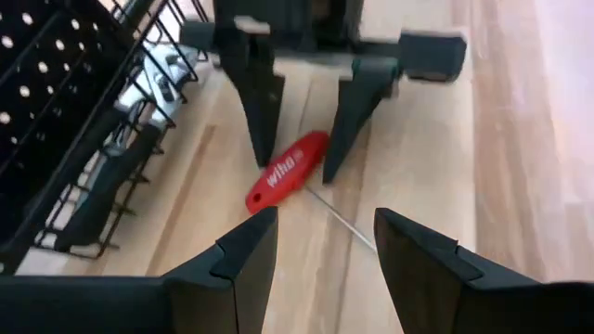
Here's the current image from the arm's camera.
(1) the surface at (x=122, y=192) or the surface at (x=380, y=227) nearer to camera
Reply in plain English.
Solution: Between the surface at (x=122, y=192) and the surface at (x=380, y=227), the lens is nearest to the surface at (x=380, y=227).
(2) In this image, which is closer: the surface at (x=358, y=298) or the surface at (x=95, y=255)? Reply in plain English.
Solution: Looking at the surface at (x=358, y=298) and the surface at (x=95, y=255), the camera sits closer to the surface at (x=358, y=298).
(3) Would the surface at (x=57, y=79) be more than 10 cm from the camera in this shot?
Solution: yes
